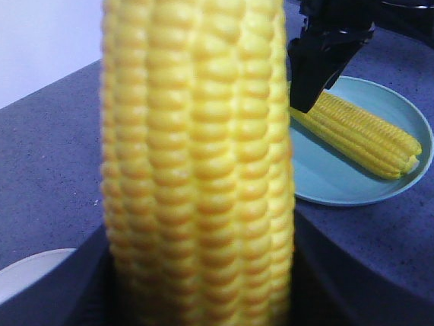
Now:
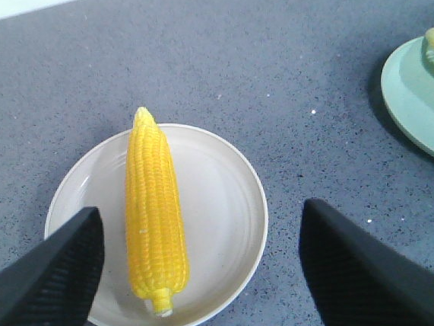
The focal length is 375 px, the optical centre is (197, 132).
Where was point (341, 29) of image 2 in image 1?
hidden
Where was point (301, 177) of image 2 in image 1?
hidden
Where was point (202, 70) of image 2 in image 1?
[75, 179]
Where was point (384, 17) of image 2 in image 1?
hidden
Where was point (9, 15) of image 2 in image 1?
out of view
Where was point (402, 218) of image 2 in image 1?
hidden
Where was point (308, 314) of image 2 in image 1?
out of view
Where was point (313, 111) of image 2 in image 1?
hidden
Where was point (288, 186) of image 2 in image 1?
hidden
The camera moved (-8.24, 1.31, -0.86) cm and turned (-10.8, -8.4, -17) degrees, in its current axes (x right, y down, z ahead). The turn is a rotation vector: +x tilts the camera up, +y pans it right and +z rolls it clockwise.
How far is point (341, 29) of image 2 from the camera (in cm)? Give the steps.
In image 1: hidden, so can't triangulate
Depth ≈ 51.1 cm
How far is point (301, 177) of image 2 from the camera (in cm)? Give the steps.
In image 1: hidden, so can't triangulate
Depth ≈ 37.8 cm
